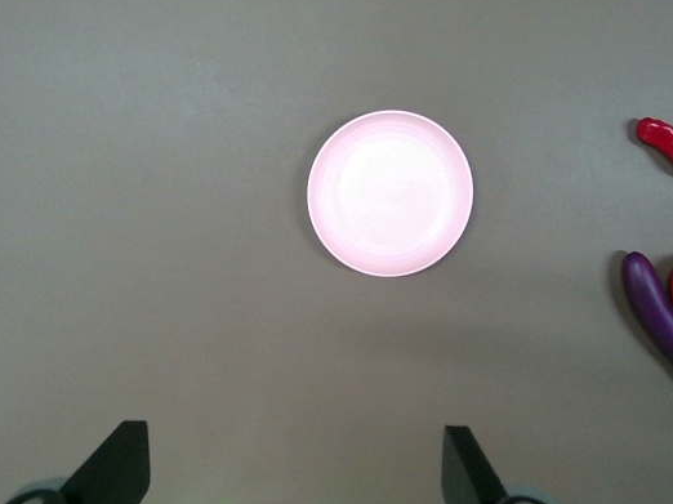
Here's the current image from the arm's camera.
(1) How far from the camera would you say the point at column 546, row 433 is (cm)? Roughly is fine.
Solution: Roughly 68 cm.
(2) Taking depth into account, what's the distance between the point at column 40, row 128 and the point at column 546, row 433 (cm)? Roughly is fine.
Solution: Estimated: 77 cm.
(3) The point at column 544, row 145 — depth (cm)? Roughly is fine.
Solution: 62 cm from the camera.
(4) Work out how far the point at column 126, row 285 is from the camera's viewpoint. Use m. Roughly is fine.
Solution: The depth is 0.65 m.
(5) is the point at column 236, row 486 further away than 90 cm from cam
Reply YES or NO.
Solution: NO
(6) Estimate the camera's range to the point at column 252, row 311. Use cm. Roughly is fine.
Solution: 65 cm or so.
